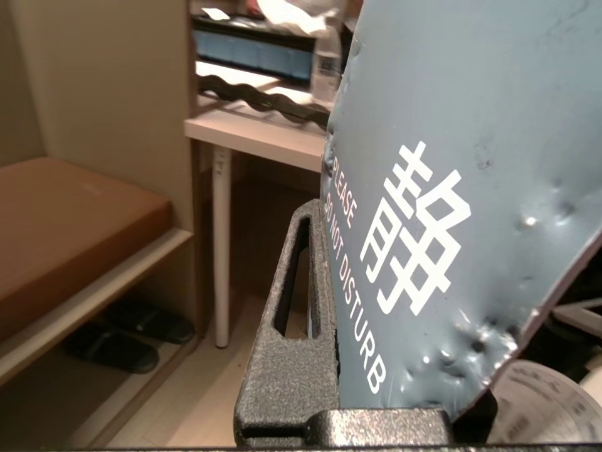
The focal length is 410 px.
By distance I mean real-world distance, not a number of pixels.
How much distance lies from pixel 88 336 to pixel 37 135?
21.91 inches

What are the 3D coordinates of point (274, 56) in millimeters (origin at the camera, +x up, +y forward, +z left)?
(482, 1167, 74)

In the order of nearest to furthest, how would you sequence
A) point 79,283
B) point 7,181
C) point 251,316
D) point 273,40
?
point 79,283 → point 7,181 → point 273,40 → point 251,316

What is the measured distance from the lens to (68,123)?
1.024 meters

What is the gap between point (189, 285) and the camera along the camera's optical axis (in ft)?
3.701

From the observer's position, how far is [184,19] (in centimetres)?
77.5

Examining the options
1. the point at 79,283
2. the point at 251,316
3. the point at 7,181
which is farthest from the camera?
the point at 251,316

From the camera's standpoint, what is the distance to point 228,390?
1.124 metres

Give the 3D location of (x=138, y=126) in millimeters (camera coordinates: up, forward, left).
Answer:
(229, 941, 378)

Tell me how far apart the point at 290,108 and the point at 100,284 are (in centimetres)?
54.2

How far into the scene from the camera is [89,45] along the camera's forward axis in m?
0.888

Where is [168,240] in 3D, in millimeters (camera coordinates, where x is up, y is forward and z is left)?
(-39, 989, 324)

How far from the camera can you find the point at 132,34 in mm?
836

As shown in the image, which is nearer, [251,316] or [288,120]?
[288,120]

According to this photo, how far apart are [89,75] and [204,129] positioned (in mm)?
317

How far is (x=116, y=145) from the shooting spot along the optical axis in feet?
3.259

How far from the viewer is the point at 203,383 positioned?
1132mm

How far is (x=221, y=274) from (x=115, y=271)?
29.6 cm

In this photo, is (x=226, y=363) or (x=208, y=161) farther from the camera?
(x=226, y=363)

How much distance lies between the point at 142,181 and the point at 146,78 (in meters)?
0.259

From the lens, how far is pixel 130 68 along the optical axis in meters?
0.877

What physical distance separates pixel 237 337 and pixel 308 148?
2.408 ft

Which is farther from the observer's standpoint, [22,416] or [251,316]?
[251,316]
